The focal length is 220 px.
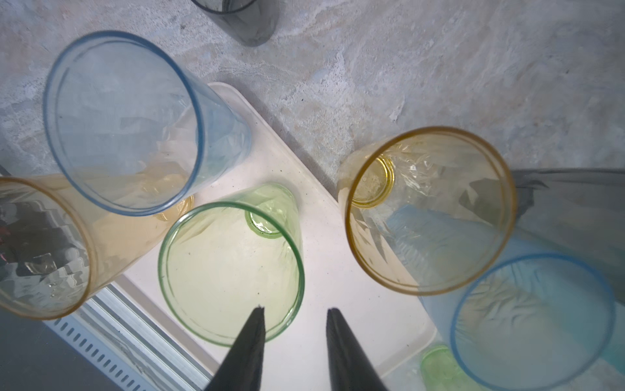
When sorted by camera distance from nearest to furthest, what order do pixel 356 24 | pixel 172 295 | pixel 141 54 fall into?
pixel 141 54 < pixel 172 295 < pixel 356 24

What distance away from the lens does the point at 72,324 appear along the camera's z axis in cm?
30.5

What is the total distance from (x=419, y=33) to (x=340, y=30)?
3.08 inches

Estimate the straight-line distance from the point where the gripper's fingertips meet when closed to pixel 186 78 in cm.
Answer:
11.4

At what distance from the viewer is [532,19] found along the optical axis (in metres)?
0.211

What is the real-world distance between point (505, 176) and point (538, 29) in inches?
8.74

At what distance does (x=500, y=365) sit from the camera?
0.139 metres

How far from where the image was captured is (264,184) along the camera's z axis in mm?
252

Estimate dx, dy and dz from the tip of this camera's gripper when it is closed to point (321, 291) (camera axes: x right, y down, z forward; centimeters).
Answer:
(2.8, 6.2, 18.1)

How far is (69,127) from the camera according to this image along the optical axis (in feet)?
0.382

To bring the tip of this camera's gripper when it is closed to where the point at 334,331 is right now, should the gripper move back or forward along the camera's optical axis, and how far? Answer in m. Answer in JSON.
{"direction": "back", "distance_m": 0.017}

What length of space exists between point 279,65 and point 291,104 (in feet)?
0.123

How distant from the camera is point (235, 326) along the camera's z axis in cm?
13.7

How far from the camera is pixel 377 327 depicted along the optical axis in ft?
0.925

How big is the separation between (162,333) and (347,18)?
42.1cm

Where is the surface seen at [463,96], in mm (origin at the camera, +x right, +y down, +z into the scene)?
(171, -96, 227)

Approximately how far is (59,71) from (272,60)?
16.9cm

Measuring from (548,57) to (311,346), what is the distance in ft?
1.301

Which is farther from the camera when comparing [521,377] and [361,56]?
[361,56]

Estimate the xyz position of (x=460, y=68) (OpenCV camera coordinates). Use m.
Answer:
(0.165, -0.121, 0.222)

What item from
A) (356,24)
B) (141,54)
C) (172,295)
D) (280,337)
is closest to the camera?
(141,54)

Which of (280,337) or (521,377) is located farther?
(280,337)

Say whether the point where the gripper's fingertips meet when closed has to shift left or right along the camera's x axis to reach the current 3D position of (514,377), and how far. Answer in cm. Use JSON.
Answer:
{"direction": "right", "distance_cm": 13.0}

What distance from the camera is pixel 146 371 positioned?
314mm

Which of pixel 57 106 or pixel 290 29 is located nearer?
pixel 57 106

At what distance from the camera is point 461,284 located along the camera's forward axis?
0.384ft

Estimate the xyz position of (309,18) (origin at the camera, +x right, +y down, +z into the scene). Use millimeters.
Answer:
(11, -166, 219)
